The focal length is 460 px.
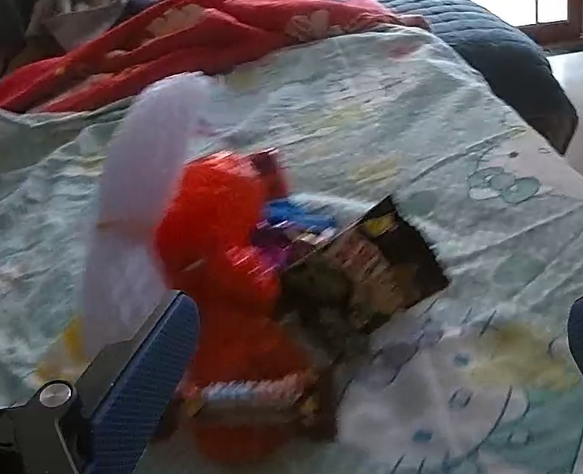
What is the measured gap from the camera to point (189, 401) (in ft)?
0.56

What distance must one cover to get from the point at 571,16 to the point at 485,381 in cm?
204.1

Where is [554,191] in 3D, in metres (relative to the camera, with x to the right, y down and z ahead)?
(0.157, -0.024, 0.245)

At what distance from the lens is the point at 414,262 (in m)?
0.18

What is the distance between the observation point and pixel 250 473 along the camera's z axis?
0.576 ft

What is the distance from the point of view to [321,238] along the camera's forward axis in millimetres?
231

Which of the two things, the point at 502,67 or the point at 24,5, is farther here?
the point at 24,5

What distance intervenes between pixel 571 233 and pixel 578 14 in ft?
6.41

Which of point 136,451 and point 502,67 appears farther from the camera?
point 502,67

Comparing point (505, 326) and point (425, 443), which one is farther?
point (505, 326)

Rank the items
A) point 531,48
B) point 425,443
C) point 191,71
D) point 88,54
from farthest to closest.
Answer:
point 531,48, point 88,54, point 191,71, point 425,443

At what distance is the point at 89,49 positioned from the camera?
617 mm

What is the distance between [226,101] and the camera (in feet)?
1.43

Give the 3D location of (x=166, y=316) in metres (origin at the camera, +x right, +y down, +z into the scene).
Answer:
(-0.030, 0.019, 0.105)

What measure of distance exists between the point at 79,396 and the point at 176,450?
5.28 inches

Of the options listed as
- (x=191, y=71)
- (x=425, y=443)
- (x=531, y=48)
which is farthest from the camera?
(x=531, y=48)

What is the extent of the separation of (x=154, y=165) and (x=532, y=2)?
198.5 centimetres

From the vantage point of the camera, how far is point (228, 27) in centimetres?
49.9

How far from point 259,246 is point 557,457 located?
16.4cm

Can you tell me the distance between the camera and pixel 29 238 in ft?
1.17

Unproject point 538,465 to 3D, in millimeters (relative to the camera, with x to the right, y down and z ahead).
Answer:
(89, 93, 145)

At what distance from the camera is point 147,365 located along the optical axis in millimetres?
92

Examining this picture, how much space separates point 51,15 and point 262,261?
1179 mm
